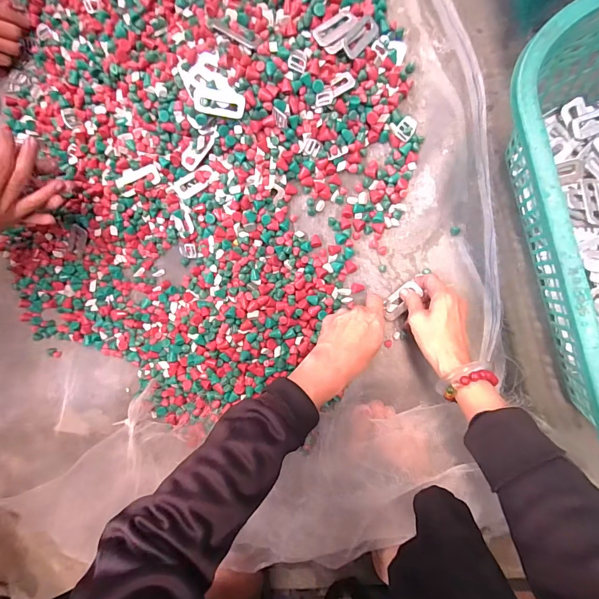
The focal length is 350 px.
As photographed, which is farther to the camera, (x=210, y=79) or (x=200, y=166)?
(x=200, y=166)

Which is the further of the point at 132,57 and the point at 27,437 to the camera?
the point at 27,437

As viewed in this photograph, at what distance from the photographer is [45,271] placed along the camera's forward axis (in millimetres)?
528

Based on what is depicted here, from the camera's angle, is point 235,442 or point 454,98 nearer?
point 235,442

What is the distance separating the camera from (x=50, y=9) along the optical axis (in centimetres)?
50.9

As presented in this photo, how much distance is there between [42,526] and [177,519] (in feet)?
1.40

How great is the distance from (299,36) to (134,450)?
0.59 meters

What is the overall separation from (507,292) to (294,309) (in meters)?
0.28

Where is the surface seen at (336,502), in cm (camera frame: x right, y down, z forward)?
(4.0, 21.9, 37.7)

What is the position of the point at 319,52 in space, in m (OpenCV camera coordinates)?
(0.025, -0.302, 0.429)

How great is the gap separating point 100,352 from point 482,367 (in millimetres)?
516

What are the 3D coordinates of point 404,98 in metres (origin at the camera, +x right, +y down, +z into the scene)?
(0.137, -0.261, 0.455)

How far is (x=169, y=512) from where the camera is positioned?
0.842ft

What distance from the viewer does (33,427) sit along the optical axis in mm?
527

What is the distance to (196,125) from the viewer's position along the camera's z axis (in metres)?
0.44

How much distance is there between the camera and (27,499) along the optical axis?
52.1cm

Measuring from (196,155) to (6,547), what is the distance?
685mm

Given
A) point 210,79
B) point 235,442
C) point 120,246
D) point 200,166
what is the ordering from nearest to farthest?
point 235,442
point 210,79
point 200,166
point 120,246

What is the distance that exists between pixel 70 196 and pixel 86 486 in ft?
1.39

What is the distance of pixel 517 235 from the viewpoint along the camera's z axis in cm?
44.2

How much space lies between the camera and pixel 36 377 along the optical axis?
1.784ft

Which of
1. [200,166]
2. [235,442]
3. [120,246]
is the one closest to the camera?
[235,442]

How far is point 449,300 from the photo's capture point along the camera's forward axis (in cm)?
39.1
